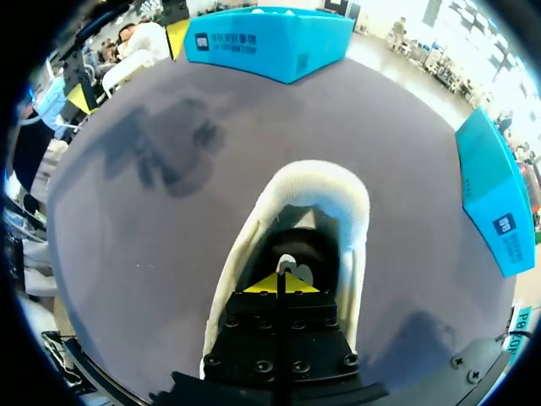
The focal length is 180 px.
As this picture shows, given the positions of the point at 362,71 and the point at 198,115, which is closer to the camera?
the point at 198,115

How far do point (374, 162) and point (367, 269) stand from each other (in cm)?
14.2

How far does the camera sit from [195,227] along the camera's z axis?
170 mm

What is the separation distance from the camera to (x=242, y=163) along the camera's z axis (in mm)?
201

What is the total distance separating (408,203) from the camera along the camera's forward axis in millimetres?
198

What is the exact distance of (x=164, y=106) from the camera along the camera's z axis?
247 mm

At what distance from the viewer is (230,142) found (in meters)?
0.21

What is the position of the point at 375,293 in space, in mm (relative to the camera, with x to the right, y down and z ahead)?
(99, 92, 155)

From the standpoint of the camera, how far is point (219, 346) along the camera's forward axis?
0.05 metres

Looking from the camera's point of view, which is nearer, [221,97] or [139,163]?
[139,163]

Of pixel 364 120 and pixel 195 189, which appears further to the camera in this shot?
pixel 364 120

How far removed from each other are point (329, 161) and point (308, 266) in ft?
0.46

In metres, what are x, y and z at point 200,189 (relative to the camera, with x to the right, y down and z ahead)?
(-0.092, -0.020, 0.186)

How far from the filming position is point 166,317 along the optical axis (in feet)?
0.43

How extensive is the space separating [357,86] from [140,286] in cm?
50.6

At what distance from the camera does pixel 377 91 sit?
30.1cm

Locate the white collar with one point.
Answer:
(314, 182)

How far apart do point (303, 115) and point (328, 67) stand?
236mm

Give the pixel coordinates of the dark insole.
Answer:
(297, 244)
